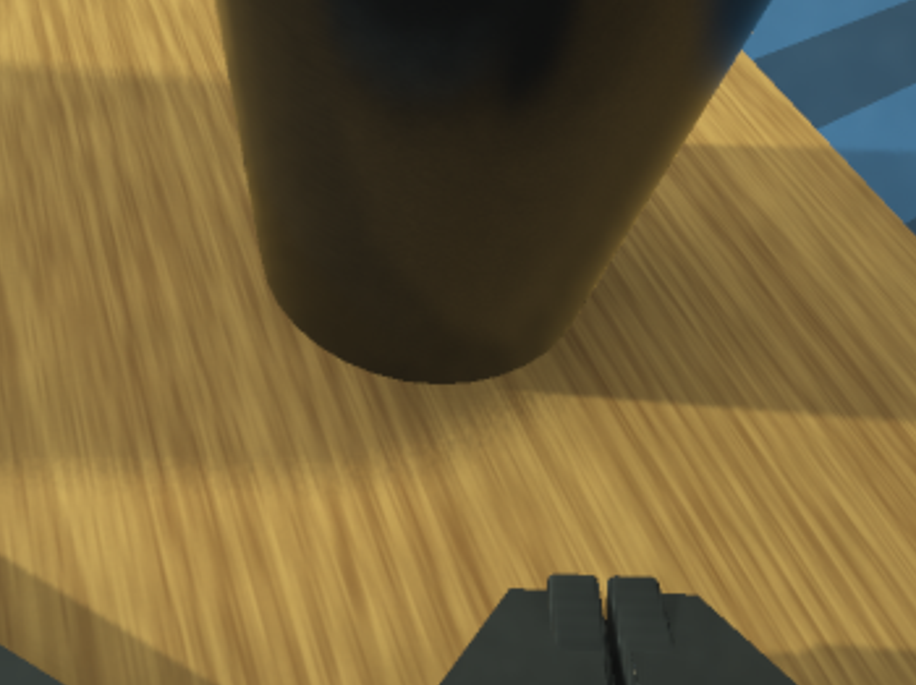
Question: Where along the depth axis is the cup at x=490, y=16, counting from the camera? Round it. Say it as you would aloud.
Answer: Three inches

Question: Along the tool's pointing axis, how far past the tip is pixel x=883, y=142? Round it. Say it as you would aloud.
Answer: Four inches

Question: left/right + up/down from the gripper axis to pixel x=883, y=142
Round it. Say it as you would aloud.
Answer: Right: three inches, then up: one inch

Question: Is the gripper to the left of the cup at x=490, y=16 in the image? Yes or no?
Answer: No

Question: Determine whether pixel x=545, y=464 is within 0.54 inches of the end-effector fingertips. Yes or no?
Answer: No

